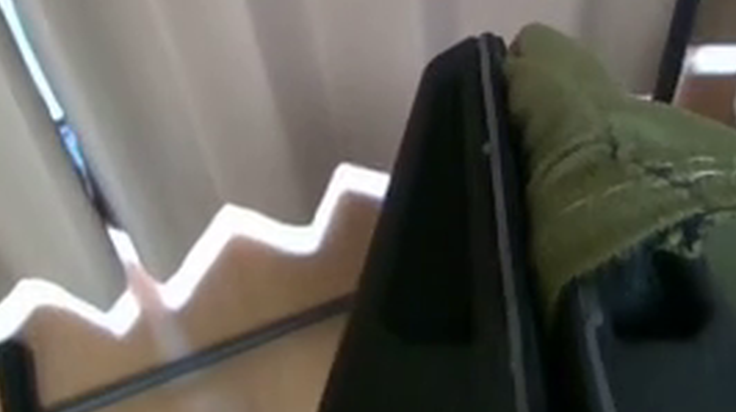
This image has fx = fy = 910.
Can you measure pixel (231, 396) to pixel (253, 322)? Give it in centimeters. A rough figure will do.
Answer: 10
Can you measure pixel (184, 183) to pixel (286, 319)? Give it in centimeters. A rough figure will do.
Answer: 21
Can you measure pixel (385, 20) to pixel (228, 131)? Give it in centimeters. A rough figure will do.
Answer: 22
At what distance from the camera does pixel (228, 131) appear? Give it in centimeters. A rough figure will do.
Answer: 104
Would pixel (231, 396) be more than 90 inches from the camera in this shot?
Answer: No
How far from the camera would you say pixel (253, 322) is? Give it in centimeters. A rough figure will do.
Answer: 117
